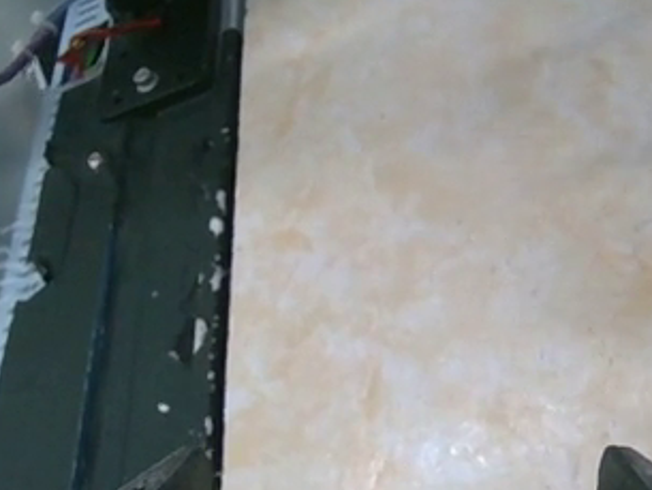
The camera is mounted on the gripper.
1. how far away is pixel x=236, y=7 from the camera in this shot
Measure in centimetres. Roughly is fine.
55cm.
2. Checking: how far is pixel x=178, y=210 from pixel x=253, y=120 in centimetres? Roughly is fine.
6cm.
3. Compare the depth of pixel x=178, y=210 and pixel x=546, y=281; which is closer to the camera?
Pixel x=546, y=281.
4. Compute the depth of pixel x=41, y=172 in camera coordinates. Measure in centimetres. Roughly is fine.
53cm.
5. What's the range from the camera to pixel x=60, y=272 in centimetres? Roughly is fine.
47cm.
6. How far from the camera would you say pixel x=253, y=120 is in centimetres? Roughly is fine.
48cm.
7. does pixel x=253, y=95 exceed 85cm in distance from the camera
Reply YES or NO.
NO.
